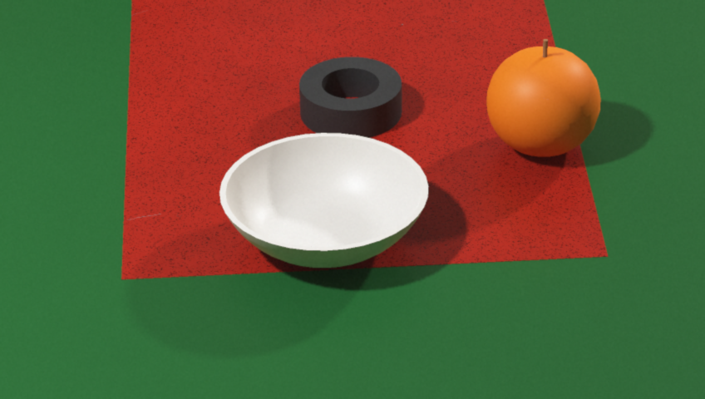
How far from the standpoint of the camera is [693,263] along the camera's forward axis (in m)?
1.20

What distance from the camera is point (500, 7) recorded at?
1420 millimetres

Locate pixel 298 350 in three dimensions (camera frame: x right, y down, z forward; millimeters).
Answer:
(-26, 73, 1151)

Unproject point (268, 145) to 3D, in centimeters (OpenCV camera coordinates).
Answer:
(-4.4, -2.8, 124.6)

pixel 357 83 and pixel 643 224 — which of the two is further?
pixel 357 83

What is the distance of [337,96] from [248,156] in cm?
11.6

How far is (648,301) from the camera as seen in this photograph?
3.868 ft

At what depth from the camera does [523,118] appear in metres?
1.25

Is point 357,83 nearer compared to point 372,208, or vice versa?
point 372,208

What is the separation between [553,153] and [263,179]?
156mm

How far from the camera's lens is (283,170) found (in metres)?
1.25

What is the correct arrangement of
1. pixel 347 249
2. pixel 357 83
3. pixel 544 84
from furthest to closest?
1. pixel 357 83
2. pixel 544 84
3. pixel 347 249

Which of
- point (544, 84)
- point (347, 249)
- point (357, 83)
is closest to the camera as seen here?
point (347, 249)

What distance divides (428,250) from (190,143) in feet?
0.54

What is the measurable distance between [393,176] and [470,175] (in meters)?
0.05

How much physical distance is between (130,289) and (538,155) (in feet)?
0.77

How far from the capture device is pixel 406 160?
123.3cm

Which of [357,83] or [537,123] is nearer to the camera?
[537,123]

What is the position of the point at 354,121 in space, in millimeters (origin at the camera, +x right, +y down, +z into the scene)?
(1, -42, 1297)

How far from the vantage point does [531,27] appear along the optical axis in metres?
1.40

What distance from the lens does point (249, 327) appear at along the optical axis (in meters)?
1.17

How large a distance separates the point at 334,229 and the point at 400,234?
2.08 inches

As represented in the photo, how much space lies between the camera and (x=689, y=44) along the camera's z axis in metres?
1.38
